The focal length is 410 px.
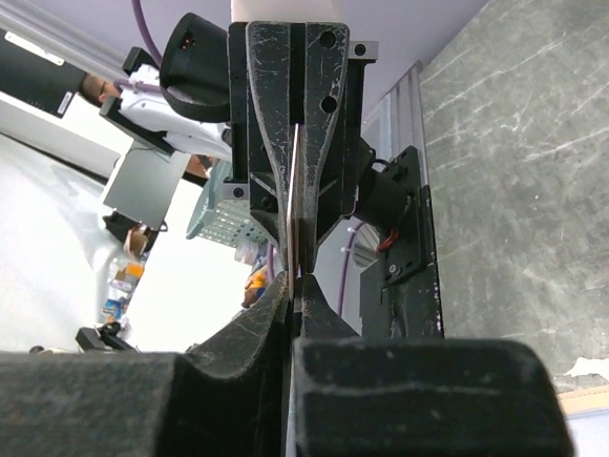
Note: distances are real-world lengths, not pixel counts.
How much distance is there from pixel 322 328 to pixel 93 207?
352.9 cm

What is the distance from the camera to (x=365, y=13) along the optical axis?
0.614 m

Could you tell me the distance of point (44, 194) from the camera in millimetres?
3126

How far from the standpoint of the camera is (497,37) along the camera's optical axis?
1.650 feet

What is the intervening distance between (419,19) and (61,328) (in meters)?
3.003

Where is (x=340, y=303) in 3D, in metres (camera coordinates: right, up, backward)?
(0.049, -0.101, -0.558)

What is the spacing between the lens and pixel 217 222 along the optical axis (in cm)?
93.4

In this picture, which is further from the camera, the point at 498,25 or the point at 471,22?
the point at 471,22

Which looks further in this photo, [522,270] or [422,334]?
[422,334]

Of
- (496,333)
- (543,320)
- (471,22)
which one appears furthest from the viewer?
(471,22)

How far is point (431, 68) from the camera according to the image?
2.044ft

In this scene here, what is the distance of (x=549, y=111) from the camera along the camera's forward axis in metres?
0.376

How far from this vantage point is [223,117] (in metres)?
0.298

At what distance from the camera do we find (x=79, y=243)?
3059 millimetres

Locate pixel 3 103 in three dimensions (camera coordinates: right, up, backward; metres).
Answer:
(-2.191, 0.910, -3.022)

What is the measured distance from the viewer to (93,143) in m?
3.150

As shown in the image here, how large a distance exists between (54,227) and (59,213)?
0.379 feet

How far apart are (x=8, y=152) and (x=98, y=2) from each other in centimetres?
314.2

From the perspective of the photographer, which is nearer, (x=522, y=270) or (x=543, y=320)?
(x=543, y=320)

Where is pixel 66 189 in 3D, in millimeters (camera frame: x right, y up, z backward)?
(-1833, 299, -3198)

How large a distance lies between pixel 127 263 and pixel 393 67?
2.826 meters

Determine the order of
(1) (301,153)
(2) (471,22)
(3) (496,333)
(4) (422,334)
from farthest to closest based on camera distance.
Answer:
(2) (471,22) → (4) (422,334) → (3) (496,333) → (1) (301,153)

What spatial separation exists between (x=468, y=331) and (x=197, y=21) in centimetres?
32.5
